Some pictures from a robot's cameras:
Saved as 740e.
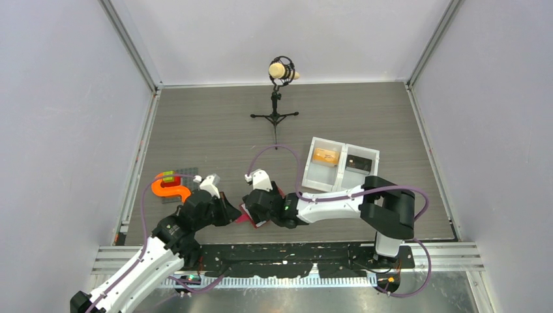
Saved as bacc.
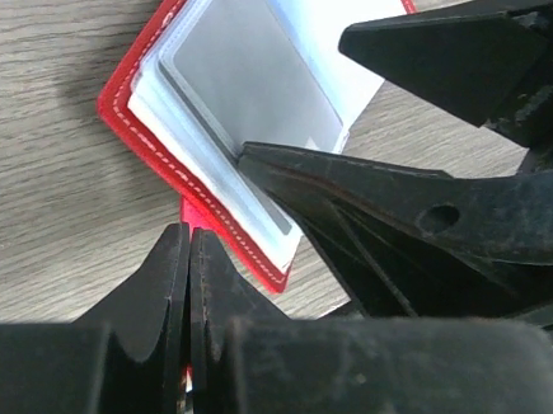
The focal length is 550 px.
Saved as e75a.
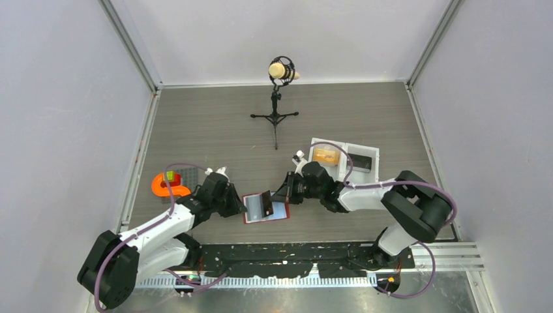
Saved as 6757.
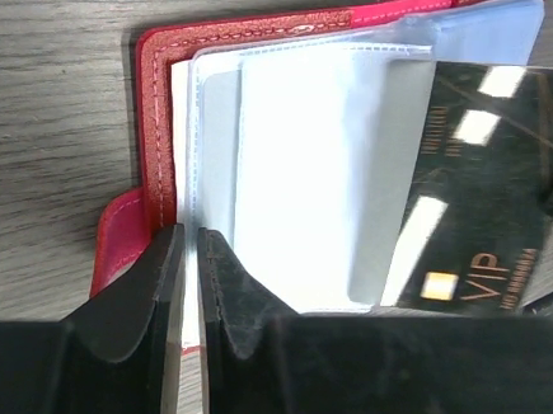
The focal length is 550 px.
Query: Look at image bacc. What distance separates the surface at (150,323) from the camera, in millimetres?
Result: 81 mm
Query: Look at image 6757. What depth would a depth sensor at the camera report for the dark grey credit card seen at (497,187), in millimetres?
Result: 163 mm
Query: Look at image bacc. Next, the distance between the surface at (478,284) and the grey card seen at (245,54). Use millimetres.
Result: 107 mm
